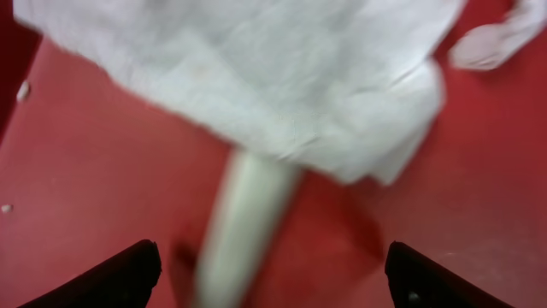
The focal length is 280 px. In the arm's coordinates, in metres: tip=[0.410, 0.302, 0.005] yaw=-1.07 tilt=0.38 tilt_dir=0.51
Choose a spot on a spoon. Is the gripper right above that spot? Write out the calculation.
Spoon: pixel (244, 223)
Going straight down, the gripper lands at: (270, 243)
Gap right in the image ~ -0.009 m
Gap up in the image ~ 0.008 m
Image right, in the arm's axes = (cos(yaw), sin(yaw)) = (cos(-1.07), sin(-1.07)) = (0.480, -0.877)
Image up, in the arm's axes = (-sin(yaw), cos(yaw)) = (0.877, 0.480)
Move = gap right * image right + gap up * image up = -0.009 * (0.480, -0.877) + 0.008 * (0.877, 0.480) = (0.003, 0.012) m
Target = tip + move = (0.410, 0.302) + (0.003, 0.012) = (0.413, 0.314) m
Distance to move = sqrt(0.003**2 + 0.012**2) = 0.012 m
Lined up (within 0.02 m)? 0.012 < 0.02, so yes
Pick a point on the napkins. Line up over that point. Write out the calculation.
Napkins: pixel (255, 77)
Going straight down, the gripper lands at: (270, 243)
Gap right in the image ~ -0.003 m
Gap up in the image ~ 0.054 m
Image right, in the arm's axes = (cos(yaw), sin(yaw)) = (cos(-1.07), sin(-1.07)) = (0.480, -0.877)
Image up, in the arm's axes = (-sin(yaw), cos(yaw)) = (0.877, 0.480)
Move = gap right * image right + gap up * image up = -0.003 * (0.480, -0.877) + 0.054 * (0.877, 0.480) = (0.046, 0.029) m
Target = tip + move = (0.410, 0.302) + (0.046, 0.029) = (0.456, 0.331) m
Distance to move = sqrt(0.046**2 + 0.029**2) = 0.054 m
Lined up to begin with (within 0.02 m)? 0.054 >= 0.02, so no
